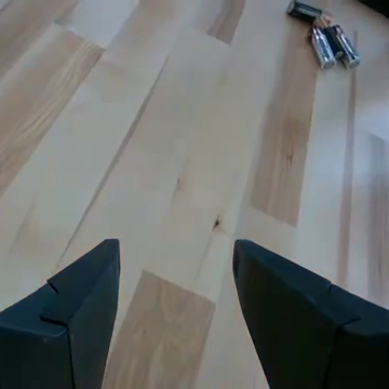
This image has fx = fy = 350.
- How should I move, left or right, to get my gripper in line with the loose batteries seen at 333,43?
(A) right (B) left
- A
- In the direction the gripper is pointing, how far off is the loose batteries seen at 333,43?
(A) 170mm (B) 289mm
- B
